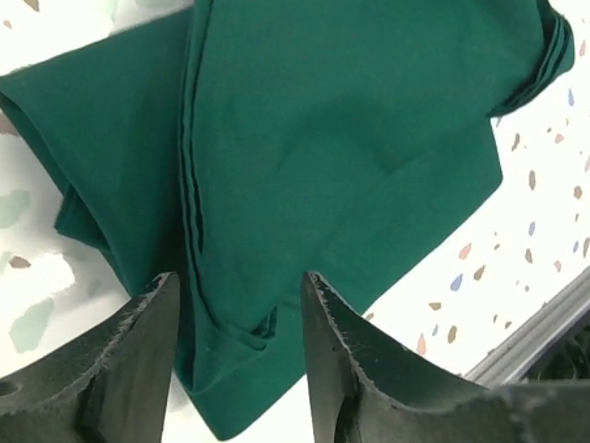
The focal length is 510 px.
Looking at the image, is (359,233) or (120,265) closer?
(120,265)

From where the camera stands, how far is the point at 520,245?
47.6cm

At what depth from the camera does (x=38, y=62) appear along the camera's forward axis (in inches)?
7.24

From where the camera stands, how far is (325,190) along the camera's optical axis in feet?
0.77

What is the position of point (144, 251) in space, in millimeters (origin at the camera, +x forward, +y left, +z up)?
(188, 56, -11)

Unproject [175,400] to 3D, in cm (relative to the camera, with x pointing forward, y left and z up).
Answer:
(26.8, 6.3, -9.3)

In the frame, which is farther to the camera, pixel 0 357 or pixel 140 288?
pixel 0 357

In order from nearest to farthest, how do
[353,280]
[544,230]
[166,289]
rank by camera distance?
1. [166,289]
2. [353,280]
3. [544,230]

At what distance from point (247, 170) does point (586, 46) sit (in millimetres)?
472

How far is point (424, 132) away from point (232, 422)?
0.574 feet

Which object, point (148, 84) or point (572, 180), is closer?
point (148, 84)

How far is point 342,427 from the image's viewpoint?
7.7 centimetres

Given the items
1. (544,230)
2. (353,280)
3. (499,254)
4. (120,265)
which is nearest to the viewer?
(120,265)

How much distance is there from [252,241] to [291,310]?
0.07 m

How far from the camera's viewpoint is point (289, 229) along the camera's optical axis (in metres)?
0.22

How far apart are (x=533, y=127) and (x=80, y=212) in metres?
0.41

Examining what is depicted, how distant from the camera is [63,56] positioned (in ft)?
0.61

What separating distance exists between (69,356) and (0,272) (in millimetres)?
146

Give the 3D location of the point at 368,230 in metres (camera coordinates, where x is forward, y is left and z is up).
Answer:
(0.274, -0.039, -0.005)

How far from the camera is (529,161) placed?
1.535 ft

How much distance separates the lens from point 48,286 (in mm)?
219

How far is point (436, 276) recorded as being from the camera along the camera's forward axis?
0.40m

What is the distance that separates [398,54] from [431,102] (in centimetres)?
3.3
